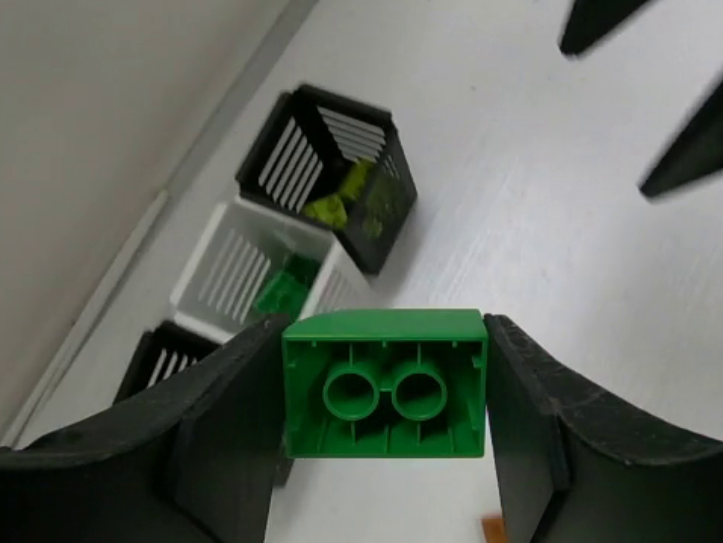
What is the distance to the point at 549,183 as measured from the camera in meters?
0.44

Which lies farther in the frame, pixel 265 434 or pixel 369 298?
pixel 369 298

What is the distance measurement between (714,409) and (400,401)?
33.3 cm

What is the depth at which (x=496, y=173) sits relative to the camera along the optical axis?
17.69 inches

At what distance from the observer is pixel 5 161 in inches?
15.54

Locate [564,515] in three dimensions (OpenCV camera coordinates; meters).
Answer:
(0.026, 0.031, 0.074)

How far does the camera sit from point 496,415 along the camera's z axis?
129 millimetres

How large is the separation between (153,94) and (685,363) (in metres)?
0.44

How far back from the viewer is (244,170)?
14.65 inches

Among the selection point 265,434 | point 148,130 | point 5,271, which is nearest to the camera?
point 265,434

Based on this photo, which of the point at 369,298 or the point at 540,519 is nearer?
the point at 540,519

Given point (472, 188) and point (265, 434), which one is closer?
point (265, 434)

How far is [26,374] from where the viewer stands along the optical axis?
496 millimetres

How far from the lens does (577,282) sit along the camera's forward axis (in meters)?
0.41

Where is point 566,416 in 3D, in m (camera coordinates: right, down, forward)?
(0.028, 0.020, 0.080)

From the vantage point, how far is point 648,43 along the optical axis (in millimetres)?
452

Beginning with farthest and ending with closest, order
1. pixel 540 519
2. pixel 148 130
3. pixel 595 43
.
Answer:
pixel 148 130 > pixel 595 43 > pixel 540 519

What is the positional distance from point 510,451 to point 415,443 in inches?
1.06

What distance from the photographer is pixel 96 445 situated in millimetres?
73

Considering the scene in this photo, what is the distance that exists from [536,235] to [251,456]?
353 mm

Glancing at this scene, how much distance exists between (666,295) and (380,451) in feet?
1.11

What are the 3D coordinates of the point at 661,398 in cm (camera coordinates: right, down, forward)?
(20.0, 8.5, 37.9)

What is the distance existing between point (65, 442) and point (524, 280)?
37.9cm
